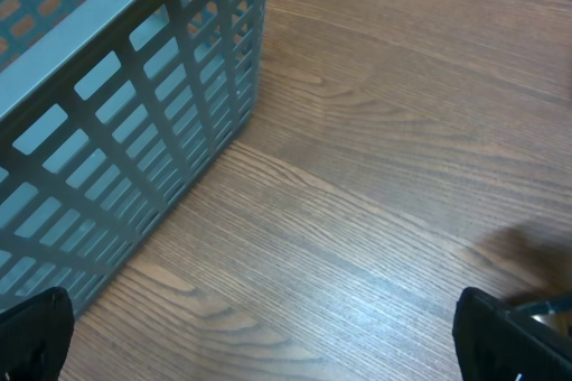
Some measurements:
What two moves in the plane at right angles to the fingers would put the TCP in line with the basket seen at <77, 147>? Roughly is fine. Left: 93 mm, up: 4 mm
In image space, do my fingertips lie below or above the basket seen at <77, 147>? Below
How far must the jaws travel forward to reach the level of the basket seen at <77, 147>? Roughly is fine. Around 107 mm
